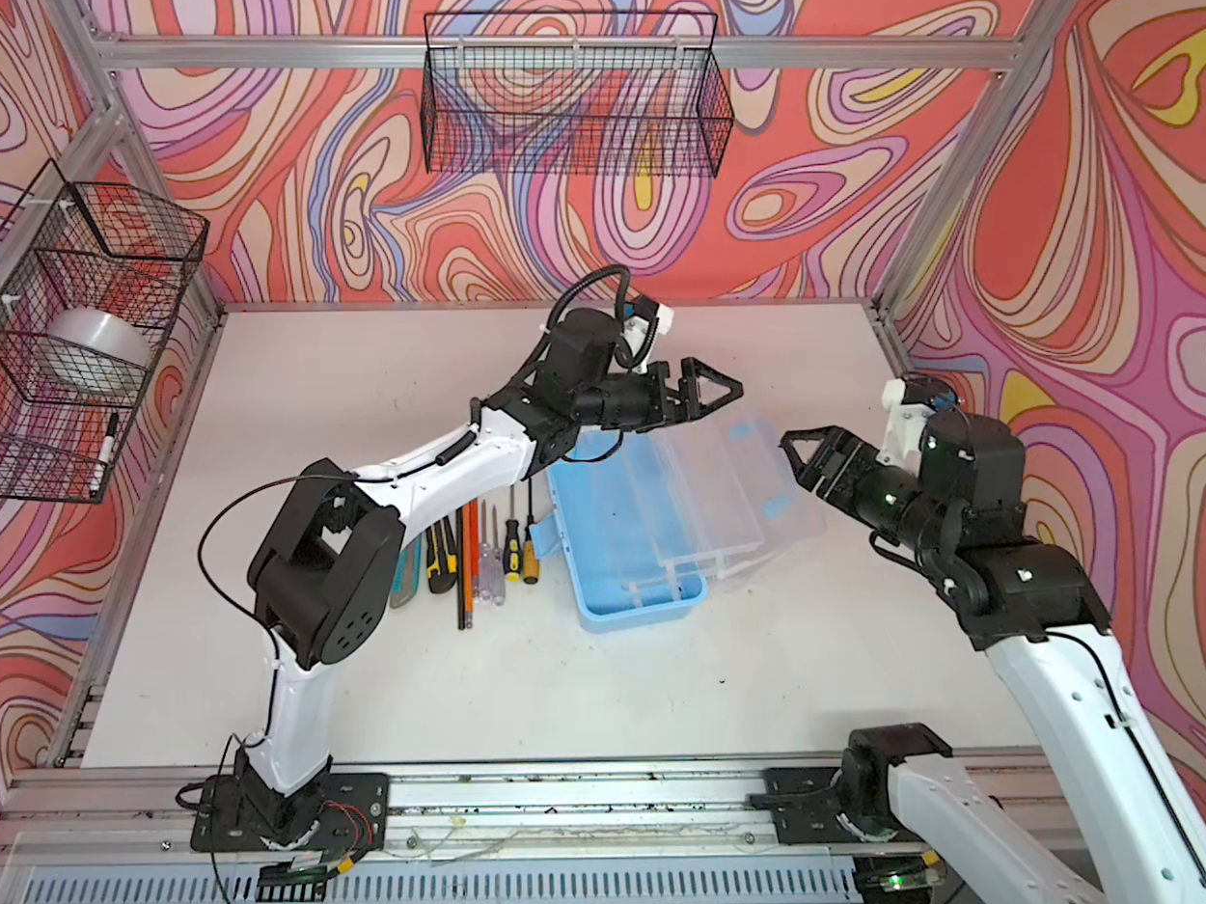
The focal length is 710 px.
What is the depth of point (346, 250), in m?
1.195
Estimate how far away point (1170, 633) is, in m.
0.730
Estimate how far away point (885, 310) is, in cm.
127.9
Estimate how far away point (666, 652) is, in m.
0.857
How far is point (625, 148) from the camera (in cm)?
105.8
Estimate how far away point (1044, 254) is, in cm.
90.6
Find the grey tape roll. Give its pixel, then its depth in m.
(88, 351), 0.707 m
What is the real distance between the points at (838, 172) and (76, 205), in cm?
106.3
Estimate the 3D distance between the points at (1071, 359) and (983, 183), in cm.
31.5
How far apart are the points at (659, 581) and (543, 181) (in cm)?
63.0
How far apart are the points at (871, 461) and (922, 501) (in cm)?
6.2
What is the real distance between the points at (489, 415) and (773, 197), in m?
0.721
